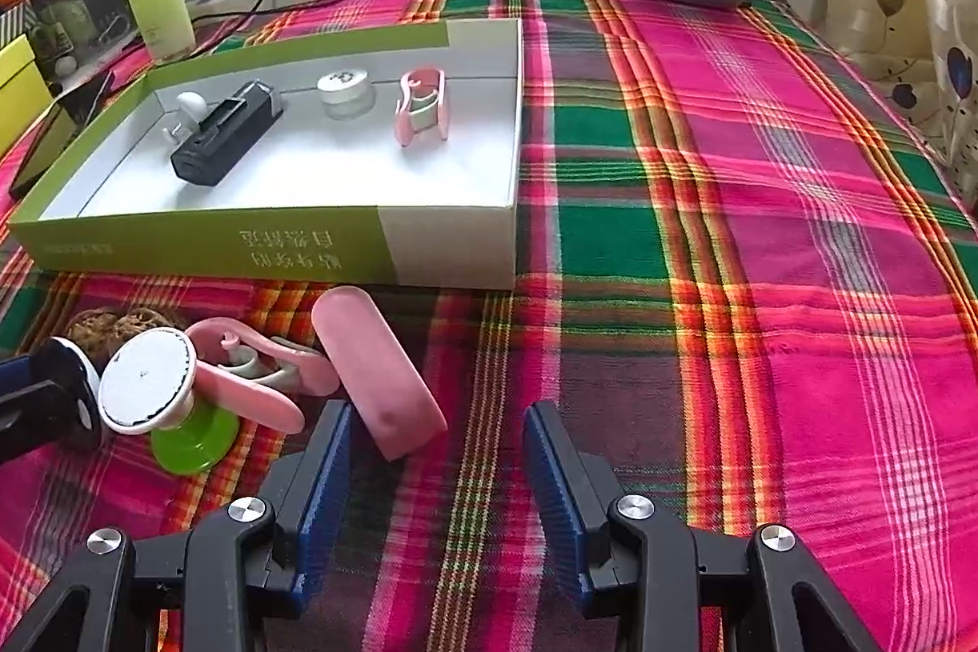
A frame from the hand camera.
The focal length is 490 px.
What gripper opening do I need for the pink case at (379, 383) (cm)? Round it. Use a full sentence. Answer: To fit around the pink case at (379, 383), the fingers should spread 2 cm.
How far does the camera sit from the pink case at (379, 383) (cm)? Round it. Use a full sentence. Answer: From the viewpoint of this photo, the pink case at (379, 383) is 12 cm away.
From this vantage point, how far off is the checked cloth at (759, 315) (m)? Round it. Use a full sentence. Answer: In this image, the depth of the checked cloth at (759, 315) is roughly 0.14 m.
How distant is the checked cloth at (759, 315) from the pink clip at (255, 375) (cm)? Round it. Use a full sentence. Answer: The direct distance between the pink clip at (255, 375) and the checked cloth at (759, 315) works out to 16 cm.
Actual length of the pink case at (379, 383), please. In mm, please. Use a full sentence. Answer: The estimate for the length of the pink case at (379, 383) is 48 mm.
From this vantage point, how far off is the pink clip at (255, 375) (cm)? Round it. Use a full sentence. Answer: The camera sees the pink clip at (255, 375) at a depth of 13 cm.
